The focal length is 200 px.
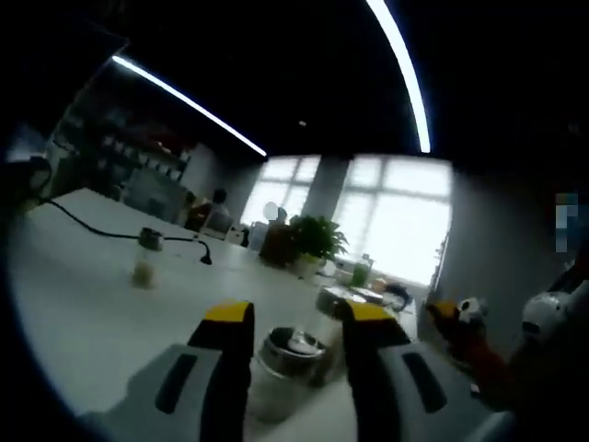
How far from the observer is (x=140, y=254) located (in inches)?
8.45

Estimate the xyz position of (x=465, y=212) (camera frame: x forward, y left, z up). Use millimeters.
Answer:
(1790, -2133, 81)

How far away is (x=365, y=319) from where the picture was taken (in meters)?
0.078

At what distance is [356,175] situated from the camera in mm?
3031

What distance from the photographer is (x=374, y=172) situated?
2843mm

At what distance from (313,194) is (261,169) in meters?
1.912

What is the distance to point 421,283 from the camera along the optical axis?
192.5 centimetres

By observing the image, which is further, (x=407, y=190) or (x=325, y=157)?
(x=325, y=157)

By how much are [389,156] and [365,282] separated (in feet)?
8.701

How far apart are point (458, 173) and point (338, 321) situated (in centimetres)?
292.9

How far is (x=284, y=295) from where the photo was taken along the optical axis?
0.555 metres

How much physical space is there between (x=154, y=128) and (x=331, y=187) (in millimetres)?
4571

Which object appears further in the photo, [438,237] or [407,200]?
[407,200]

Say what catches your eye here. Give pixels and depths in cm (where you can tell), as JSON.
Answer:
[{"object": "white worktop", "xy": [83, 295]}, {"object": "plant", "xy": [313, 241], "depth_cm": 107.5}]

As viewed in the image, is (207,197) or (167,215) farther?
(207,197)

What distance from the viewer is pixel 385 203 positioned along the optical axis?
8.485 feet

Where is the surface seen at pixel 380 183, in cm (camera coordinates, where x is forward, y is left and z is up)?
(272.0, -123.5, 53.1)

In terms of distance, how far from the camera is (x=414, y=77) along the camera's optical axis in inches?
45.38
